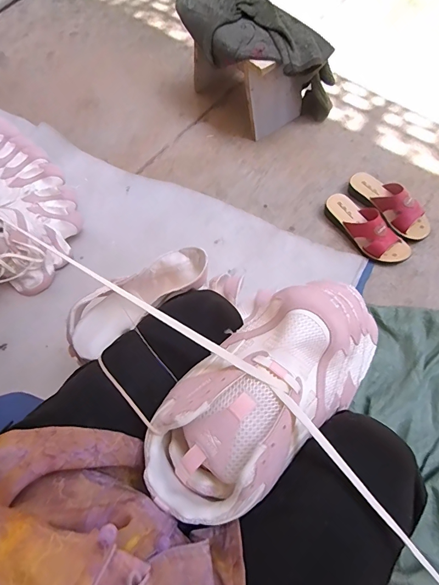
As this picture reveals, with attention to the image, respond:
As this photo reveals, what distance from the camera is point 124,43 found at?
1273mm

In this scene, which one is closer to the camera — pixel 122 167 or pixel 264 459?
pixel 264 459

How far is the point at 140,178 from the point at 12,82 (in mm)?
664

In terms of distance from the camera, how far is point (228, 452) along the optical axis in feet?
1.025

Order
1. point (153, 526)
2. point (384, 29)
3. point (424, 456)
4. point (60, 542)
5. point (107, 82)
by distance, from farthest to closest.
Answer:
point (384, 29), point (107, 82), point (424, 456), point (153, 526), point (60, 542)

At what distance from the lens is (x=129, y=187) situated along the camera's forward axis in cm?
102.3

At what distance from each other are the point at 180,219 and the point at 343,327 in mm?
687

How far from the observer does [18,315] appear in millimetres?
893

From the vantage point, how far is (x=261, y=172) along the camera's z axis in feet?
3.333

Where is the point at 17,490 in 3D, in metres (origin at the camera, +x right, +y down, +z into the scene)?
(-0.161, 0.157, 0.293)

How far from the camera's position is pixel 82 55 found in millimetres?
1280

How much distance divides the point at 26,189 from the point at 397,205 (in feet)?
2.906

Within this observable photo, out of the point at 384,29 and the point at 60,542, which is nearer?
the point at 60,542

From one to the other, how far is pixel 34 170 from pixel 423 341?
0.972 meters

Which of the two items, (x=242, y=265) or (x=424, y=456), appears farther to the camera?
(x=242, y=265)

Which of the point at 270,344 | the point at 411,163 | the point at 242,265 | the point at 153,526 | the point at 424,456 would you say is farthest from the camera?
the point at 411,163

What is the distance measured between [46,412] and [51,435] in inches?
1.75

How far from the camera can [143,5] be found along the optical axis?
1.419 metres

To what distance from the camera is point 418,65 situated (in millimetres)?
1342

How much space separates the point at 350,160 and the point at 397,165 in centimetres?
12.4

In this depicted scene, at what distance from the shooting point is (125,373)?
0.386 meters

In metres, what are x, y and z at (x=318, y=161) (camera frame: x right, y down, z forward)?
(0.274, -0.364, 1.025)

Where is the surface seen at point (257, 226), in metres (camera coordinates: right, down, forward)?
(0.094, -0.165, 0.924)
